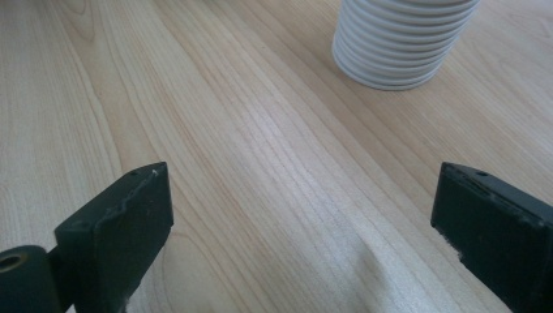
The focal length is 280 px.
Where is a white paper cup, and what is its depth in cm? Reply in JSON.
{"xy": [397, 35], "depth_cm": 14.7}
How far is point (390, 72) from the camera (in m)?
0.168
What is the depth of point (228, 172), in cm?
15.5
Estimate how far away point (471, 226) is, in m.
0.076
